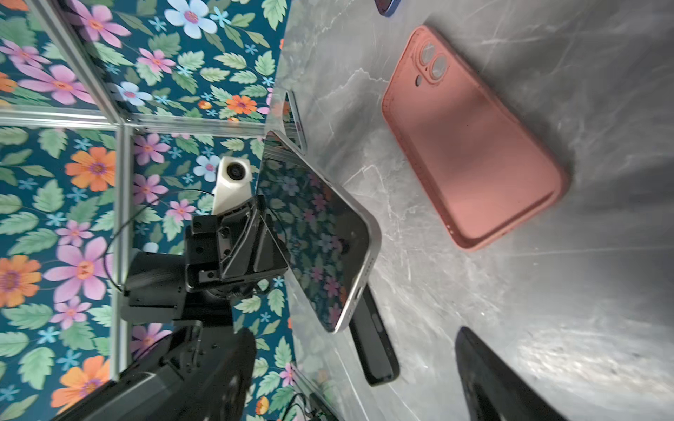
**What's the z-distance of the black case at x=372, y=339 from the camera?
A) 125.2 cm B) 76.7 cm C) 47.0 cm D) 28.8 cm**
D

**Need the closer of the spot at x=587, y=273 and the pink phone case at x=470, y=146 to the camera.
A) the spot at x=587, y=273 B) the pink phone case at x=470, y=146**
A

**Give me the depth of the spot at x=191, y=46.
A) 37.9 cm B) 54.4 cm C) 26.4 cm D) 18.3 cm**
B

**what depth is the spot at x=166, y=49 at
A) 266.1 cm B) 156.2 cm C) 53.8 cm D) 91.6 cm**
C

